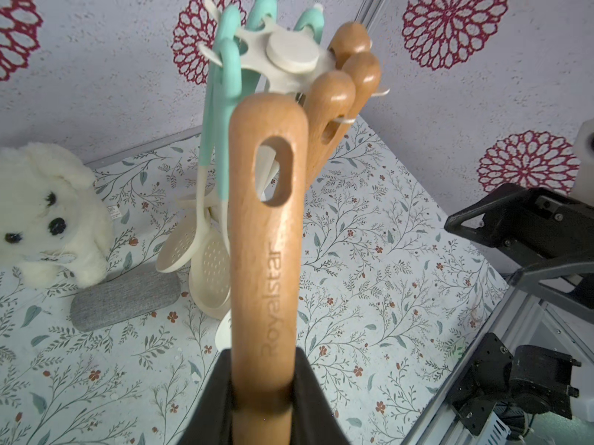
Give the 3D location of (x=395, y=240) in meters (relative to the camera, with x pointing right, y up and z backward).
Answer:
(0.226, -0.040, -0.619)

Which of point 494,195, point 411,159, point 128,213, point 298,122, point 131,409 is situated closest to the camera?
point 298,122

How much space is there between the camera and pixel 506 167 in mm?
659

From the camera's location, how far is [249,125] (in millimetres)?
61

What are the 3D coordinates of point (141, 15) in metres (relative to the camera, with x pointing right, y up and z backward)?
(-0.235, 0.295, -0.349)

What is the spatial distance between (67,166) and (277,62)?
0.978 feet

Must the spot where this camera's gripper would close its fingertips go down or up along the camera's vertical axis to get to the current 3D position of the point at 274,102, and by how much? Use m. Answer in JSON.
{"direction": "up", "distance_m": 0.078}

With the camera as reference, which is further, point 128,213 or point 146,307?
point 128,213

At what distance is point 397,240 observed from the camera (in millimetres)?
622

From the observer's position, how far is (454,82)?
652 millimetres

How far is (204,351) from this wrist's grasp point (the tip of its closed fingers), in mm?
363

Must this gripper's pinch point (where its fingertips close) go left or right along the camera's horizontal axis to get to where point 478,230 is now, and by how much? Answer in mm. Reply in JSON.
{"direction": "right", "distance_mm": 202}

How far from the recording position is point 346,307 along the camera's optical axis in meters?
0.51

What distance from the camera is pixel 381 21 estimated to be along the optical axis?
0.70m

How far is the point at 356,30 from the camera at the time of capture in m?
0.13

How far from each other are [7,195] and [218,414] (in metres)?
0.32

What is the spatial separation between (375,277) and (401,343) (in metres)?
0.12

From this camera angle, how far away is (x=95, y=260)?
1.161ft

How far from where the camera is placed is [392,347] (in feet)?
1.68

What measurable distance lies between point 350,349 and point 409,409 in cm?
13.8

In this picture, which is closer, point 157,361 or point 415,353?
point 157,361

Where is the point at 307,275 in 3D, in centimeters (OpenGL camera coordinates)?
(1.7, -10.1, -51.0)

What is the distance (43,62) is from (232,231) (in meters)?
0.47

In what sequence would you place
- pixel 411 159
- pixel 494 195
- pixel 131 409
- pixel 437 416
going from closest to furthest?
pixel 494 195, pixel 131 409, pixel 437 416, pixel 411 159

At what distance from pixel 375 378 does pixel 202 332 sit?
0.32 metres

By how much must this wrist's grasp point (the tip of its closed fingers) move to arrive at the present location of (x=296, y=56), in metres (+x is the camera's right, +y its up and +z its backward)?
(0.011, 0.124, -0.023)

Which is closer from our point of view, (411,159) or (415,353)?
(415,353)
